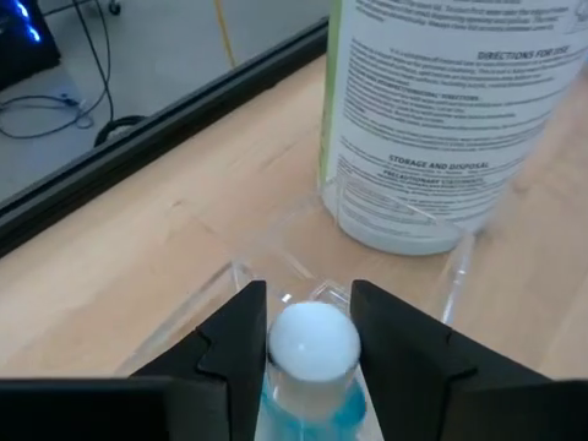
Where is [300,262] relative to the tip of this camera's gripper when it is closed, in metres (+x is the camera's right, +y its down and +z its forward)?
(0.000, 0.003, 0.110)

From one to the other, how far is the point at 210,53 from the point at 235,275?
208.8cm

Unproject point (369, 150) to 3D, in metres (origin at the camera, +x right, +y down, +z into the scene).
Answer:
(0.033, -0.031, 0.180)

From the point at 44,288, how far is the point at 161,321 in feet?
0.232

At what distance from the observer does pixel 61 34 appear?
7.214ft

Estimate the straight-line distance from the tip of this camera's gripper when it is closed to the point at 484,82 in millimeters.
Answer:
98

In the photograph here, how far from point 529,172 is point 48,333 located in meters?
0.301

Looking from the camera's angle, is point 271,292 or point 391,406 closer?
point 391,406

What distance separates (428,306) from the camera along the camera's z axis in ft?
0.670

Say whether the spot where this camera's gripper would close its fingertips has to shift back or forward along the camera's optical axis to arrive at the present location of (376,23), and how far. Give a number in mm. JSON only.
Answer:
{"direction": "forward", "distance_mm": 31}

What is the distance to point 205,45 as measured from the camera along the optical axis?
210.0cm

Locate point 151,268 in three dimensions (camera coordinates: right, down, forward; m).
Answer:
(-0.080, 0.027, 0.216)

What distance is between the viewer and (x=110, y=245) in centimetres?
22.6

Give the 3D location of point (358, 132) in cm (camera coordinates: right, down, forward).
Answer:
(2.8, -3.9, 17.9)

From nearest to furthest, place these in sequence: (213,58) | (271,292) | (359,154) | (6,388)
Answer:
(6,388)
(359,154)
(271,292)
(213,58)

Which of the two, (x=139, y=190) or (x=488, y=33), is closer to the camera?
(x=488, y=33)

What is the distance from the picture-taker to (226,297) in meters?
0.206

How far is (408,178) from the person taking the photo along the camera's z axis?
0.180 metres

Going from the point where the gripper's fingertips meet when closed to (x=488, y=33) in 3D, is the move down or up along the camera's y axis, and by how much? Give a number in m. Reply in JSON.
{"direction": "up", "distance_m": 0.079}

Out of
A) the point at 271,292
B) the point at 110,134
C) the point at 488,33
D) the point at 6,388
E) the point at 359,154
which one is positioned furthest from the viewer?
the point at 110,134

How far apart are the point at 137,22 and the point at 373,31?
259.0 cm

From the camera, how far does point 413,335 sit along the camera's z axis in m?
0.074

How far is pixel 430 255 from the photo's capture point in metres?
0.225

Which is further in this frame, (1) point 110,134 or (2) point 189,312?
(1) point 110,134

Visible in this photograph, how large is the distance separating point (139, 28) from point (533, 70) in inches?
100.35

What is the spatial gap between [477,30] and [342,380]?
113 mm

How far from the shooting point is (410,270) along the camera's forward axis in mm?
218
